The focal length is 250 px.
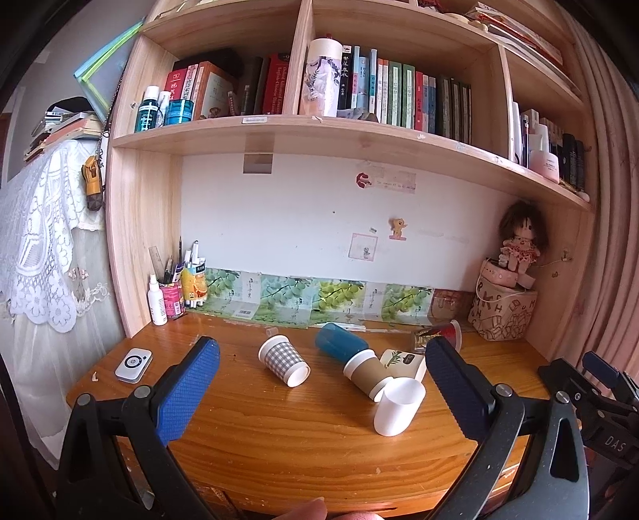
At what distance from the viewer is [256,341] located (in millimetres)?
543

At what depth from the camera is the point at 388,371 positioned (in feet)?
1.326

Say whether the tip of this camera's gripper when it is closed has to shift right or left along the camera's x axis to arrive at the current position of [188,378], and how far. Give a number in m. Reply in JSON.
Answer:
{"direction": "left", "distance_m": 0.051}

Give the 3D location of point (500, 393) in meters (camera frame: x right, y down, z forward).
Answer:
(0.063, 0.044, 0.060)

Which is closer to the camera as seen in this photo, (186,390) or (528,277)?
(186,390)

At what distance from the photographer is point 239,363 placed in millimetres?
458

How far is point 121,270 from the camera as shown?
419 mm

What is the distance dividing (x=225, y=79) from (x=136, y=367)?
0.709m

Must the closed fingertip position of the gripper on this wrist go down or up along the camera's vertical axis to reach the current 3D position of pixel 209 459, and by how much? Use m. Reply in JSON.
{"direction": "down", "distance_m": 0.230}

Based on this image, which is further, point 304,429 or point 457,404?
point 304,429

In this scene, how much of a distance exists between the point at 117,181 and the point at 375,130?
511mm

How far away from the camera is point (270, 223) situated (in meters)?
0.657

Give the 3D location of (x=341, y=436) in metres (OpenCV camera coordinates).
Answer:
(0.033, 0.260, 0.312)

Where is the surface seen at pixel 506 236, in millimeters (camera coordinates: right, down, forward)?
(582, -96, 603)

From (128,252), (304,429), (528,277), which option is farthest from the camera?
(528,277)

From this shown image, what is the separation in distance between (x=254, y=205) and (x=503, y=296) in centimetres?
74.3

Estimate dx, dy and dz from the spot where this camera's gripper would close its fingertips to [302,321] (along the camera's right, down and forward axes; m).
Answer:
(-0.047, 0.110, 0.522)

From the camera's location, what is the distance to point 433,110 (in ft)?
1.387

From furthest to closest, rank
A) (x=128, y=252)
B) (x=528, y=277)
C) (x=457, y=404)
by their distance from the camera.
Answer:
(x=528, y=277), (x=128, y=252), (x=457, y=404)

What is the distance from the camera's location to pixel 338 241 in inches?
26.16

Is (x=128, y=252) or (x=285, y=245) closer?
(x=128, y=252)

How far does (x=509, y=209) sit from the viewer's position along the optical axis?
603 millimetres

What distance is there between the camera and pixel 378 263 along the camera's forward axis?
2.225 ft

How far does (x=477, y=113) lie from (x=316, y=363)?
661 mm

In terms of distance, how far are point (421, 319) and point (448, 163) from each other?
0.472m

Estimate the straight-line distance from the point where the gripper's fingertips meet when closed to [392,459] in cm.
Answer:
30.0

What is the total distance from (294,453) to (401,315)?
1.764 ft
